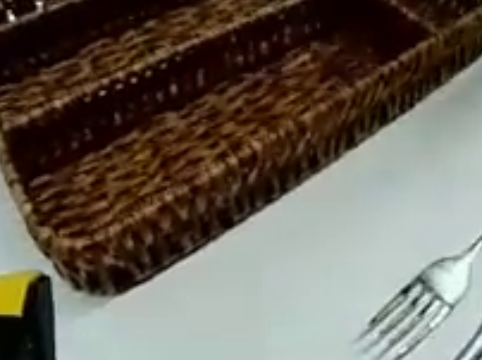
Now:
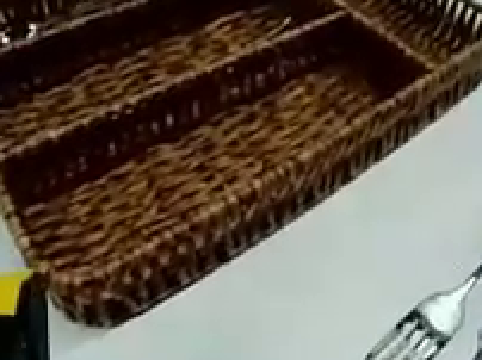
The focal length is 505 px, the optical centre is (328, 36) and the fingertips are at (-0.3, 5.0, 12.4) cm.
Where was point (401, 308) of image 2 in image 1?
[406, 274]
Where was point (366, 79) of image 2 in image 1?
[370, 45]
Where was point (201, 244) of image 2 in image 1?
[204, 208]
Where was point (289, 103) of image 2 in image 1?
[294, 70]
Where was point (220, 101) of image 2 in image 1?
[225, 69]
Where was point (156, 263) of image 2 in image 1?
[158, 228]
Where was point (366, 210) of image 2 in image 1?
[370, 175]
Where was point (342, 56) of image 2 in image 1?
[346, 23]
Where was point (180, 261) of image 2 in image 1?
[182, 226]
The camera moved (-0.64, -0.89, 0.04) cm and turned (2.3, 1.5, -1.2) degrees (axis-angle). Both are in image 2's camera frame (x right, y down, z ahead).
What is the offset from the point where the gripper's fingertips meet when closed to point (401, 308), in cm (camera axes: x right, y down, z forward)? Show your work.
In image 1: (406, 274)
Lens distortion: too large to triangulate
Depth ≈ 23.0 cm
Right of the camera ≈ 3.7 cm
Down from the camera ≈ 13.9 cm
From the fingertips = (right, down, depth) − fingertips = (3.7, 13.9, 23.0) − (-0.3, 5.0, 12.4) = (4.0, 8.9, 10.6) cm
Between the fingers? no
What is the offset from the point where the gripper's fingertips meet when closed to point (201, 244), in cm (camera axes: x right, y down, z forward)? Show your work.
In image 1: (204, 208)
Lens distortion: too large to triangulate
Depth ≈ 21.0 cm
Right of the camera ≈ -5.7 cm
Down from the camera ≈ 9.4 cm
From the fingertips = (right, down, depth) − fingertips = (-5.7, 9.4, 21.0) − (-0.3, 5.0, 12.4) = (-5.4, 4.4, 8.6) cm
Between the fingers? no
